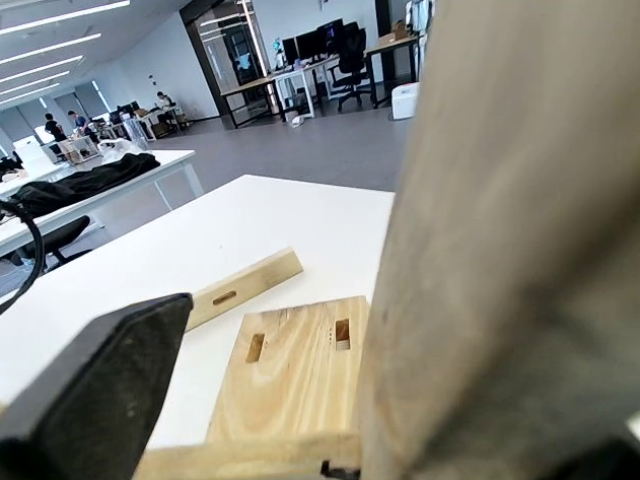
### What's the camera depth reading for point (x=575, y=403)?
Roughly 53 millimeters from the viewpoint.

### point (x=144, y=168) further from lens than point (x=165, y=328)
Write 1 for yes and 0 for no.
1

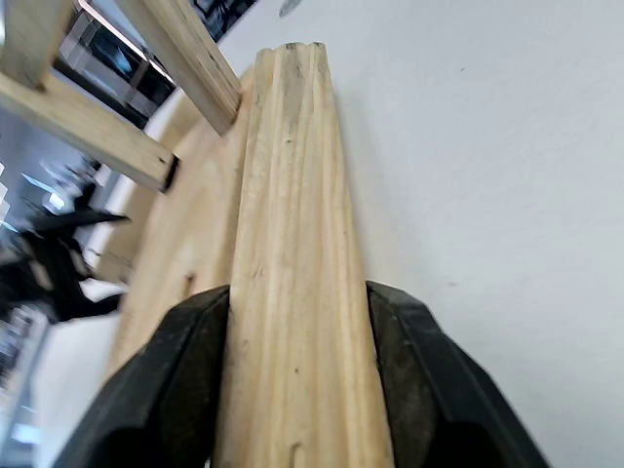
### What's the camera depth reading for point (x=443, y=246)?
Roughly 104 millimeters from the viewpoint.

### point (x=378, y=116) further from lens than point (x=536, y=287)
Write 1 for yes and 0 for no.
1

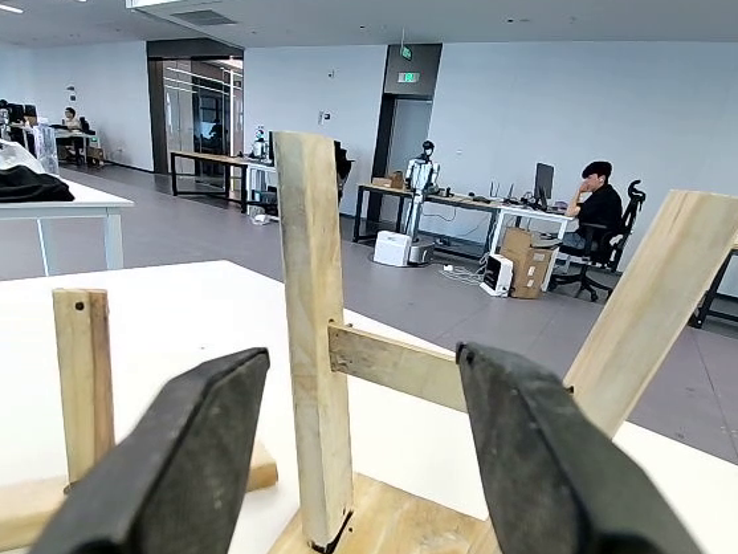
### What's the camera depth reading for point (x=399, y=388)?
Roughly 193 millimeters from the viewpoint.

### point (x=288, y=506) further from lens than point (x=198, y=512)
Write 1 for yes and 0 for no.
1

